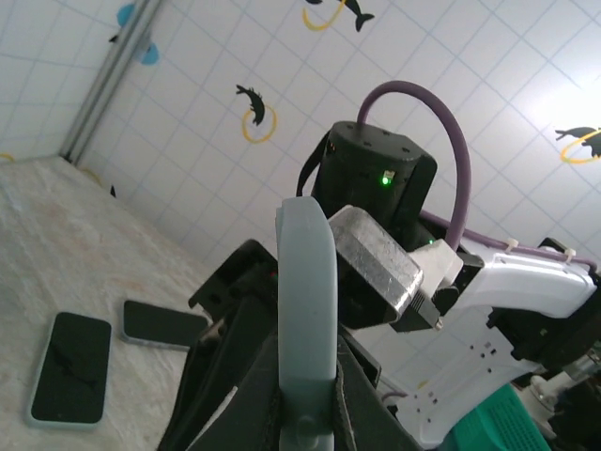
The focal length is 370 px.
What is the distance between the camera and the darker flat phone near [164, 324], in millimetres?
approx. 562 mm
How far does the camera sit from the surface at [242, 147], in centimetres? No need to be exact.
approx. 76 cm
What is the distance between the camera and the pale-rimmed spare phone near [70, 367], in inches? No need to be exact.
approx. 17 in
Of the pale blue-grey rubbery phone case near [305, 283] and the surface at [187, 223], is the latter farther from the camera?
yep
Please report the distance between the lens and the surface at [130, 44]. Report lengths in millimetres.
approx. 695 mm
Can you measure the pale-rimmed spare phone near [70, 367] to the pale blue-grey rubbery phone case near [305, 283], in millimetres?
approx. 463 mm
